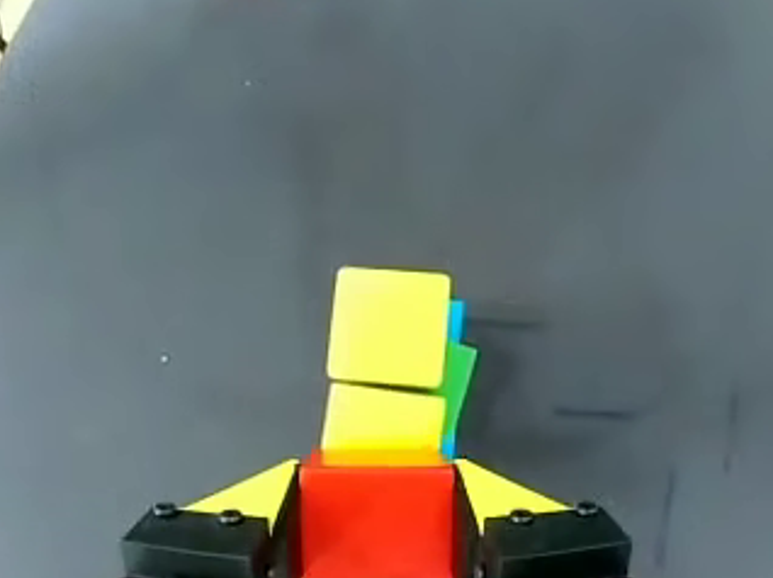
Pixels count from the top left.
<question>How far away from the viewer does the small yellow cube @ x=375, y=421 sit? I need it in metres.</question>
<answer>0.128 metres.</answer>
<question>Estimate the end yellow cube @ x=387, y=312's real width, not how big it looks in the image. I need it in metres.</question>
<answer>0.030 metres.</answer>
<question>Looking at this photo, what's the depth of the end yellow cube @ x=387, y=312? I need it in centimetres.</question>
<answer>13.5 centimetres.</answer>
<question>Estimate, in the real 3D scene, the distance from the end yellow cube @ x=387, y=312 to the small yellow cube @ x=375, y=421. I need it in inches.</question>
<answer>1.1 inches.</answer>
